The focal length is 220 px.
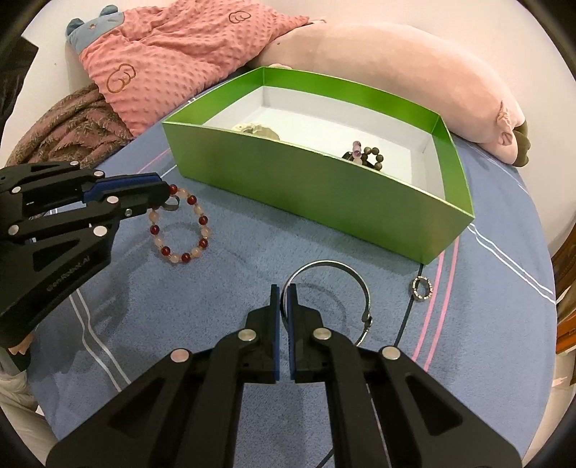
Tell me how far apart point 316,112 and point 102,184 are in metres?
0.30

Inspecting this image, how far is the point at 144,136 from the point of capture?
0.879ft

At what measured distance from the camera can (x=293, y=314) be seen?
0.09m

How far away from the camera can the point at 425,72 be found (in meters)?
0.26

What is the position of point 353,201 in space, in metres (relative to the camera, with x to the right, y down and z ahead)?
(0.050, -0.024, 0.154)

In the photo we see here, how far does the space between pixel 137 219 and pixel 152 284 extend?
3.12 inches

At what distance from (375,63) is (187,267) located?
448mm

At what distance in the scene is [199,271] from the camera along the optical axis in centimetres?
16.4

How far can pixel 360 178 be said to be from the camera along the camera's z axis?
13.6 centimetres

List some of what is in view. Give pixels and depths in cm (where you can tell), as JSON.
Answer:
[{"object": "sparkly ring", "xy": [421, 287]}, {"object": "box", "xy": [305, 179], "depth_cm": 15.9}, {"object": "silver bangle", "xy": [335, 266]}]

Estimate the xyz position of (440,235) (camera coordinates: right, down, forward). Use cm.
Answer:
(11.8, 0.0, 13.8)

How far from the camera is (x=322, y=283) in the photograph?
0.16 metres

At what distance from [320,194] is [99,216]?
0.14 metres

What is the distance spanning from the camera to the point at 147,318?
138 mm

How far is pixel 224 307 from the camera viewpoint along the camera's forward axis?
0.490 feet

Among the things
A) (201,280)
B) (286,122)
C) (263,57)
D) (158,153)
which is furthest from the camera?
(263,57)

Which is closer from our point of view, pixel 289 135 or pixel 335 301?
pixel 335 301

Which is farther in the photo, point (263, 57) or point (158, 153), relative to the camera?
point (263, 57)
